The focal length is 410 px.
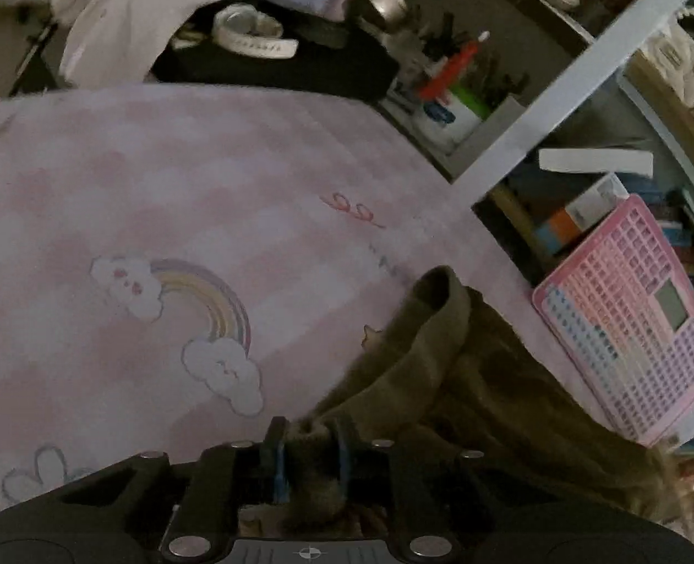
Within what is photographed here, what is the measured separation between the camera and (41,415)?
0.114 m

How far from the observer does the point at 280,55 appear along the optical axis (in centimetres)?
36.3

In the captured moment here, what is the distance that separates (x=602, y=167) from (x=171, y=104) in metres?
0.468

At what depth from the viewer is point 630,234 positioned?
43.6cm

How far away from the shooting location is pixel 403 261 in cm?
33.1

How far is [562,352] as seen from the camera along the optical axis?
0.457m

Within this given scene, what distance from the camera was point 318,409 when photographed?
194 millimetres

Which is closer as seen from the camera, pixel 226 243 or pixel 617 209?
pixel 226 243

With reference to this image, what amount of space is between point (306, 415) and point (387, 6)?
589 millimetres

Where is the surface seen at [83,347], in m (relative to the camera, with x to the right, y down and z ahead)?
(-0.106, 0.024, 0.141)

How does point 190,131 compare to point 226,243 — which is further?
point 190,131

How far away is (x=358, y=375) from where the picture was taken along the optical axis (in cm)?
22.4

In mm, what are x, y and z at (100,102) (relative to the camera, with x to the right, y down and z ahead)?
(-168, -133, 233)

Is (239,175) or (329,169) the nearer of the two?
(239,175)

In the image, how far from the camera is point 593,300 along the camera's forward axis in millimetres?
451

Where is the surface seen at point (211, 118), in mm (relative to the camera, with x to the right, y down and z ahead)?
(-104, -132, 296)

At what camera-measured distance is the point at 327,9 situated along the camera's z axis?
14.60 inches

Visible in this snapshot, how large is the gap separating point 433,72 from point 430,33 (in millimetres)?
94

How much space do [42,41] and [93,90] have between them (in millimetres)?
903

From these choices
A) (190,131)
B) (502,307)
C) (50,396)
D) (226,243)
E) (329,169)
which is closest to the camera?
(50,396)

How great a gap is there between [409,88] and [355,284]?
0.503 m

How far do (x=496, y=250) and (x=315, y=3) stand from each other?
0.356 meters

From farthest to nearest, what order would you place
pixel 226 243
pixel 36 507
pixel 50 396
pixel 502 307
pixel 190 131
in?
pixel 502 307 > pixel 190 131 > pixel 226 243 > pixel 50 396 > pixel 36 507
